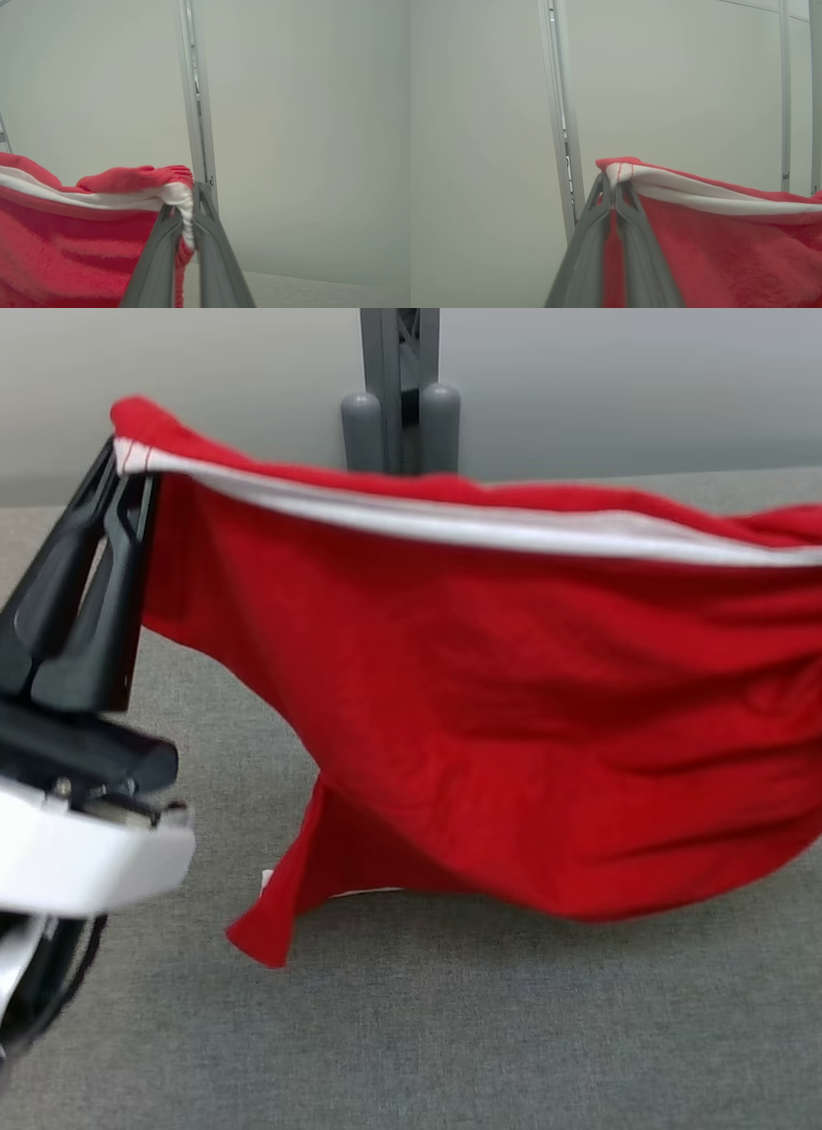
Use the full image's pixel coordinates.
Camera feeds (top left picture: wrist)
Prompt: How far off is the spot at pixel [401, 63] from whoever took this picture?
1: 11.1 inches 2: 20.2 inches
Response: 2

Prompt: The spot at pixel [387, 252]: more than 10 inches from the lens or not?
1: No 2: Yes
Response: 2

Prompt: Let me know the depth of the spot at pixel [270, 244].
1: 14.8 inches 2: 26.5 inches 3: 8.3 inches
Response: 2

Prompt: How distant is the spot at pixel [246, 266] from the spot at pixel [290, 237]?
1: 4.2 inches 2: 7.3 inches
Response: 2

Prompt: In this picture, how far from the camera is the spot at pixel [246, 266]?
1: 27.9 inches 2: 42.5 inches
Response: 1

Prompt: What is the distance between the camera and the spot at pixel [290, 237]?
1: 3.6 inches 2: 25.6 inches 3: 6.9 inches 4: 13.3 inches
Response: 2

Prompt: What distance separates the spot at pixel [280, 104] from the camera?
1: 99.6 inches 2: 11.7 inches 3: 23.9 inches 4: 48.7 inches
Response: 3

